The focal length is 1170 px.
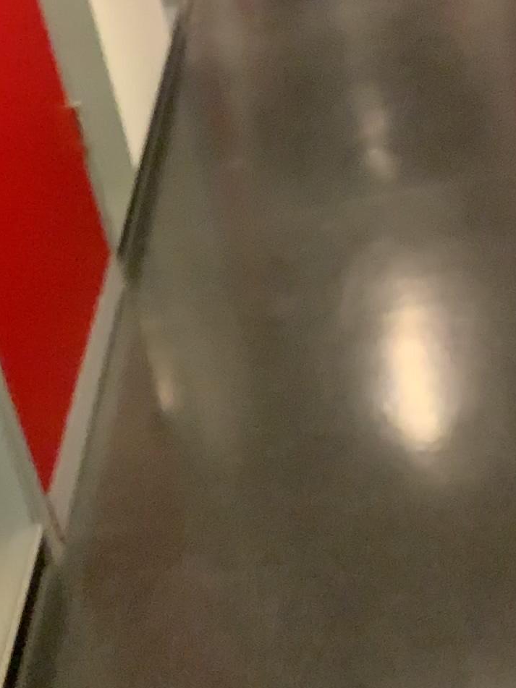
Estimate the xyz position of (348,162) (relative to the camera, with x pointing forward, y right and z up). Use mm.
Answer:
(3303, 256, 512)

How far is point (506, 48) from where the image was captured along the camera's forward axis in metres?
3.82

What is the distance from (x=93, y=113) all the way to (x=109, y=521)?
1234mm

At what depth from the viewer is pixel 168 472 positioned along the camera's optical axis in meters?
2.24

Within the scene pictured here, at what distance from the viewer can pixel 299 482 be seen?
2.13m

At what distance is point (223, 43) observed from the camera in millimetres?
4437

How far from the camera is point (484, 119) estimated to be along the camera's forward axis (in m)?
3.37

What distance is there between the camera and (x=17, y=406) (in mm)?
2081

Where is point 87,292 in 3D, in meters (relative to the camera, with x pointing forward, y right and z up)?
(2.48, -0.36, 0.11)

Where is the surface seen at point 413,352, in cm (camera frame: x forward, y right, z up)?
(242, 32, -2)

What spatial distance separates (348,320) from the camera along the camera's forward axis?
8.43 ft

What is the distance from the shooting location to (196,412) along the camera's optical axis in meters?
2.39

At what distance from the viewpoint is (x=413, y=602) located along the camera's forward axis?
6.00ft
